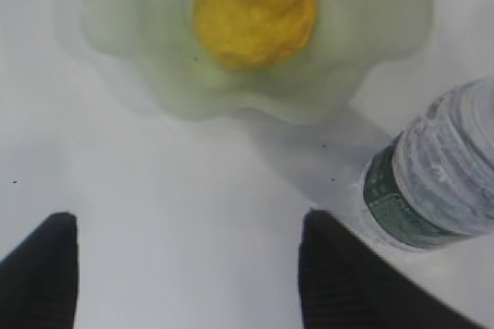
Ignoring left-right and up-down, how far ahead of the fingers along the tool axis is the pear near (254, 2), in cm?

19.6 cm.

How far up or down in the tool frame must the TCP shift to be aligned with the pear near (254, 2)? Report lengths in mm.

You'd move 22 mm up.

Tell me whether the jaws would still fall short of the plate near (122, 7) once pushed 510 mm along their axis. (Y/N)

N

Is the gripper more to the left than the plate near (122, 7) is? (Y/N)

N

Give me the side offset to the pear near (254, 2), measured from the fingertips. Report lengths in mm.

I'd say 38 mm to the right.

